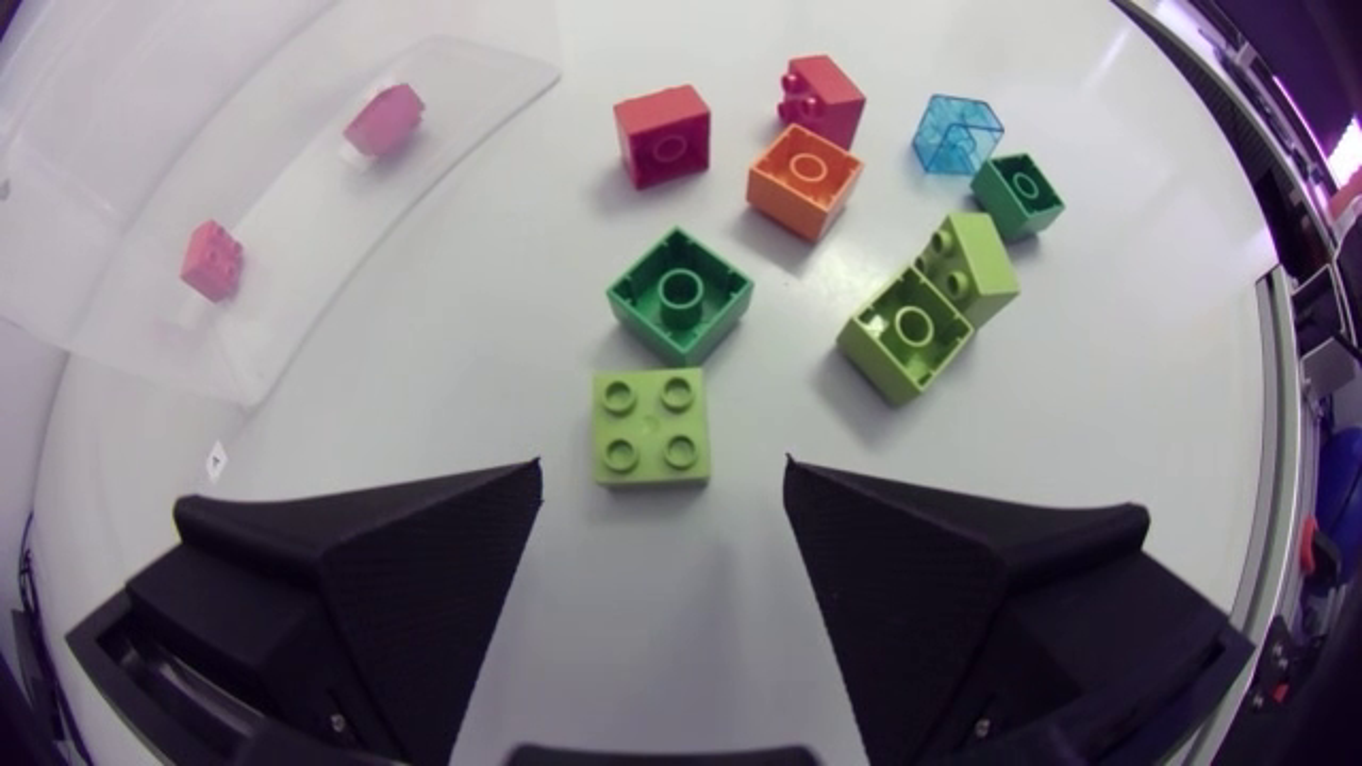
measured depth of the green brick near x=682, y=292: 152 mm
the lime brick near x=654, y=422 real width: 32 mm
the bricks near x=384, y=122 camera distance: 195 mm
the lime brick near x=654, y=422 distance from viewpoint: 130 mm
